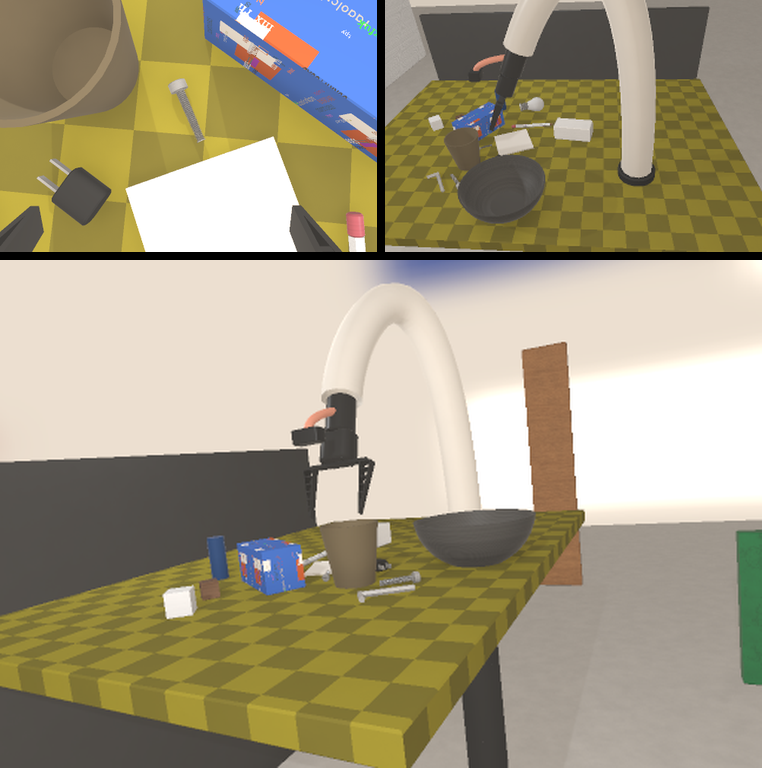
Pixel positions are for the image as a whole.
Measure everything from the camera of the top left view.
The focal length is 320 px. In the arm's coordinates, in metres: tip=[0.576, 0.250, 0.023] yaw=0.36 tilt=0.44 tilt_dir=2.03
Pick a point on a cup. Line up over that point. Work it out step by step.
Cup: pixel (36, 27)
Going straight down, the gripper lands at: (185, 184)
Offset right in the image ≈ -0.083 m
Offset up in the image ≈ 0.091 m
Image right, in the arm's axes = (cos(yaw), sin(yaw)) = (cos(0.36), sin(0.36)) = (0.936, 0.352)
Image up, in the arm's axes = (-sin(yaw), cos(yaw)) = (-0.352, 0.936)
Move = offset right · image right + offset up · image up = -0.083 · (0.936, 0.352) + 0.091 · (-0.352, 0.936) = (-0.110, 0.056) m
New position = tip + move = (0.576, 0.250) + (-0.110, 0.056) = (0.466, 0.306) m
Distance to move = √((-0.110)² + 0.056²) = 0.123 m
Lined up to begin with (within 0.02 m)? 0.123 ≥ 0.02, so no
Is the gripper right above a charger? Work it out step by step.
Charger: pixel (77, 193)
Going straight down, the gripper lands at: (185, 184)
Offset right in the image ≈ -0.061 m
Offset up in the image ≈ -0.004 m
Image right, in the arm's axes = (cos(yaw), sin(yaw)) = (cos(0.36), sin(0.36)) = (0.936, 0.352)
Image up, in the arm's axes = (-sin(yaw), cos(yaw)) = (-0.352, 0.936)
Move = offset right · image right + offset up · image up = -0.061 · (0.936, 0.352) + (-0.004) · (-0.352, 0.936) = (-0.056, -0.025) m
New position = tip + move = (0.576, 0.250) + (-0.056, -0.025) = (0.520, 0.225) m
Distance to move = √((-0.056)² + (-0.025)²) = 0.061 m
Lined up (within 0.02 m)? 0.061 ≥ 0.02, so no
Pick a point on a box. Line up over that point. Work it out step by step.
Box: pixel (334, 40)
Going straight down, the gripper lands at: (185, 184)
Offset right in the image ≈ 0.071 m
Offset up in the image ≈ 0.070 m
Image right, in the arm's axes = (cos(yaw), sin(yaw)) = (cos(0.36), sin(0.36)) = (0.936, 0.352)
Image up, in the arm's axes = (-sin(yaw), cos(yaw)) = (-0.352, 0.936)
Move = offset right · image right + offset up · image up = 0.071 · (0.936, 0.352) + 0.070 · (-0.352, 0.936) = (0.042, 0.091) m
New position = tip + move = (0.576, 0.250) + (0.042, 0.091) = (0.618, 0.341) m
Distance to move = √(0.042² + 0.091²) = 0.100 m
Lined up to begin with (within 0.02 m)? 0.100 ≥ 0.02, so no
